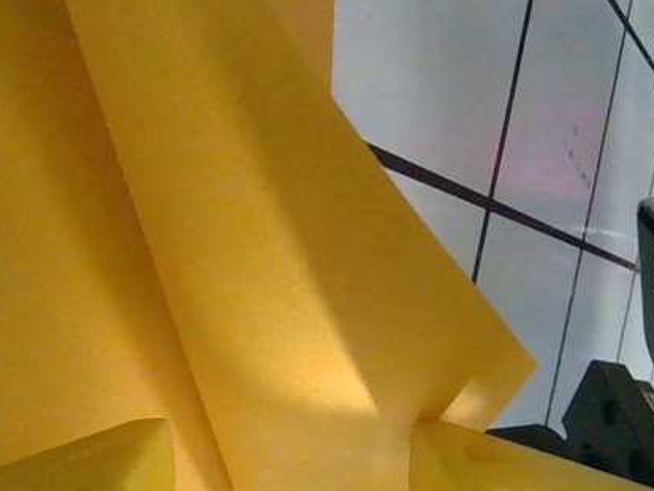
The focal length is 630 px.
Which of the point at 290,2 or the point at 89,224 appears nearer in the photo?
the point at 89,224

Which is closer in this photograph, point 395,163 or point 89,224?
point 89,224

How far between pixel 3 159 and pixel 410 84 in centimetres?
10.4

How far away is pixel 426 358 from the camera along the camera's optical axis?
10.0 centimetres

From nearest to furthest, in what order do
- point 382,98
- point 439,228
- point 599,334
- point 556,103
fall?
point 382,98
point 439,228
point 556,103
point 599,334

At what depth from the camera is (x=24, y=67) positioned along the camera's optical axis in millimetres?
83

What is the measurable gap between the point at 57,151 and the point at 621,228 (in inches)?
11.93

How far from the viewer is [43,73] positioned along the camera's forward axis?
0.085 meters

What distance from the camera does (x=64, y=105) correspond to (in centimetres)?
8.9

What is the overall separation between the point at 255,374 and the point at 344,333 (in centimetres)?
1.7

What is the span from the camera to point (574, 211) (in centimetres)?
26.8

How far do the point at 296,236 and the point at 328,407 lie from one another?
0.032m

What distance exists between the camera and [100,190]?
0.096 meters

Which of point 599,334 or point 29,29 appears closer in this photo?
point 29,29

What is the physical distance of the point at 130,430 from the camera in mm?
85

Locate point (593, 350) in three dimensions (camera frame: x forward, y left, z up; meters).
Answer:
(0.323, -0.132, -0.052)

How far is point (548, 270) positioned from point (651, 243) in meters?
0.131

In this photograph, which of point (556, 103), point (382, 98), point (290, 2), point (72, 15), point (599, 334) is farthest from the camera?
point (599, 334)

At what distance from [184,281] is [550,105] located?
177 millimetres

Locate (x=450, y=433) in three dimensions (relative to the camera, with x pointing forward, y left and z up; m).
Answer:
(0.087, -0.017, -0.025)

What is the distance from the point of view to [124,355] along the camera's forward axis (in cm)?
10.4

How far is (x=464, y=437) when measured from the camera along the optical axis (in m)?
0.086

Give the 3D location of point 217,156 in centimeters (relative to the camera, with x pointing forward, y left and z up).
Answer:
(8.7, 1.5, 1.3)
